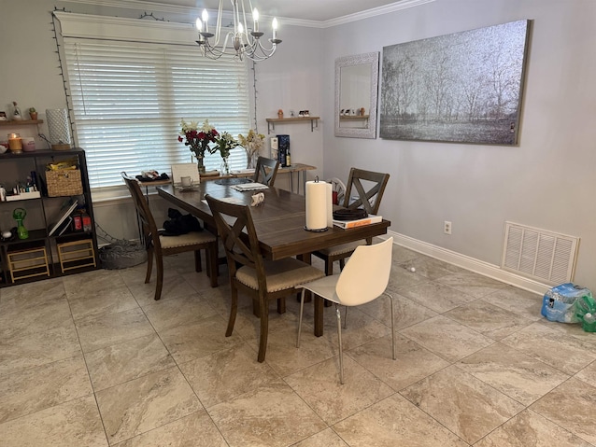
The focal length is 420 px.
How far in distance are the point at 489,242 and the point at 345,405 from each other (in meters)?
2.18

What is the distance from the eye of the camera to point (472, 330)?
8.95ft

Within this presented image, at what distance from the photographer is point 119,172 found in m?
4.21

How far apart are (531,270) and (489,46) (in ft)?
5.80

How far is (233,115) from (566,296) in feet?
11.8

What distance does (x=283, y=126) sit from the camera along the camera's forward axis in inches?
198

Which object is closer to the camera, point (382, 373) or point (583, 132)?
point (382, 373)

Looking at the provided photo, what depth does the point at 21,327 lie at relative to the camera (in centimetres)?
286

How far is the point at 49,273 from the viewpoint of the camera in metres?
3.68

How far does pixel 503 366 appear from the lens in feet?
7.68

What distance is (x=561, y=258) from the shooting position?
9.96 ft

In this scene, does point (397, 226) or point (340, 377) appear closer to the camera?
point (340, 377)

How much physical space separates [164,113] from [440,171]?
280cm

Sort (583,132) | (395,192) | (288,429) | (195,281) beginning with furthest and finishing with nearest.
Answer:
(395,192)
(195,281)
(583,132)
(288,429)

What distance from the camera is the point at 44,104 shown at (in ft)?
12.2

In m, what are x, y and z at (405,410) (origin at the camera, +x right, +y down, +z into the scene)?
(0.52, 0.90, 2.01)

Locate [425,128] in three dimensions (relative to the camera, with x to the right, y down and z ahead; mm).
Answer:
(1187, -887, 3890)

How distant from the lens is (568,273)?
3.01 metres

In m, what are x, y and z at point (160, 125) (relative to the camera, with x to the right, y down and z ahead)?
(-1.42, -1.01, 4.31)

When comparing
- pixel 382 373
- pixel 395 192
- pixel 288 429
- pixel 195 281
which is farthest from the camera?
pixel 395 192

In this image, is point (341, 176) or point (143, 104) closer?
point (143, 104)

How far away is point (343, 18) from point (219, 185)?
2.42 m

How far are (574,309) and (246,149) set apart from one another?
11.0ft
